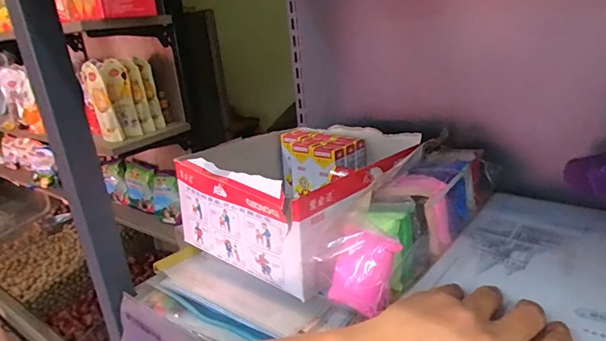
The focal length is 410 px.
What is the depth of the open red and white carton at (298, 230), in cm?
48.2
